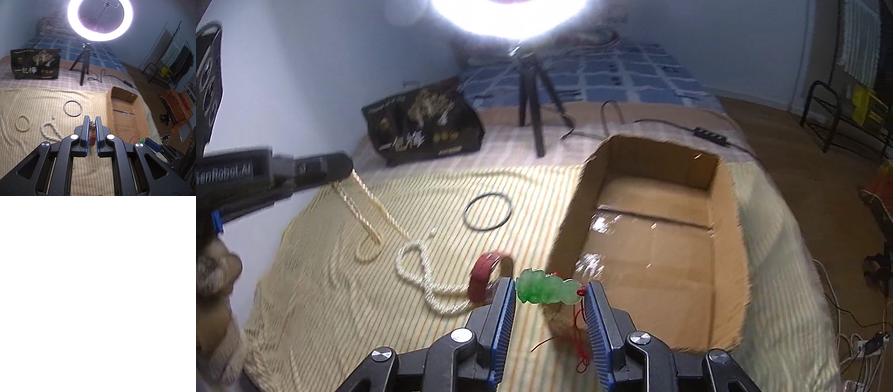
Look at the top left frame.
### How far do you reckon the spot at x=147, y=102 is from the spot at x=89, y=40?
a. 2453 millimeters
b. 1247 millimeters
b.

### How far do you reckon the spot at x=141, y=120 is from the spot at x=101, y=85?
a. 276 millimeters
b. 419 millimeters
a.

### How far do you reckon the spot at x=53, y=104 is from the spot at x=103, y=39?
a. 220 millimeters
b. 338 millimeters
b.

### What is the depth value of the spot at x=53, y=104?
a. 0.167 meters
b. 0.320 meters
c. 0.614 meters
b.

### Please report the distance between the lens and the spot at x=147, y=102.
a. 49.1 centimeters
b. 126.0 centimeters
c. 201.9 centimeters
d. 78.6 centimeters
b.

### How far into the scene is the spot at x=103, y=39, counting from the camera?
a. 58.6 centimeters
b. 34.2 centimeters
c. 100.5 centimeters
b.

